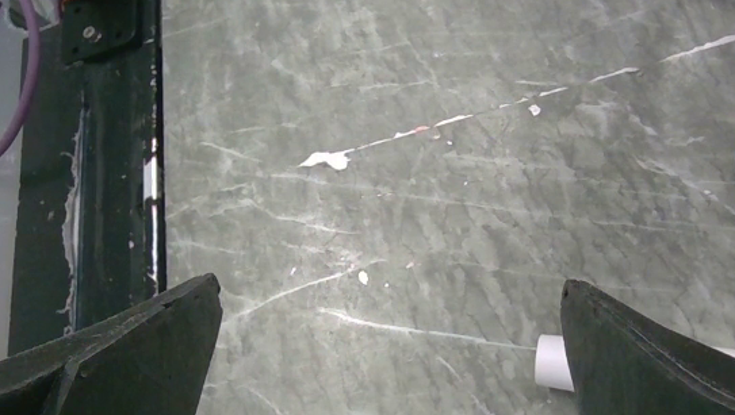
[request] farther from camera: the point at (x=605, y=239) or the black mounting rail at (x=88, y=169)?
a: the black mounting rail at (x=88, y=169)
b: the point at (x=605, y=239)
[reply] a: the black mounting rail at (x=88, y=169)
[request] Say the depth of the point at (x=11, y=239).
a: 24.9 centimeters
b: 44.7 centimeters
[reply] b: 44.7 centimeters
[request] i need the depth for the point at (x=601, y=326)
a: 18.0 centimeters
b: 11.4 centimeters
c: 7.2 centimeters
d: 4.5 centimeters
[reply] b: 11.4 centimeters
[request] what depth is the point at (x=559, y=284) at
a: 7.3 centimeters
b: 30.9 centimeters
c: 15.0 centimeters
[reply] b: 30.9 centimeters
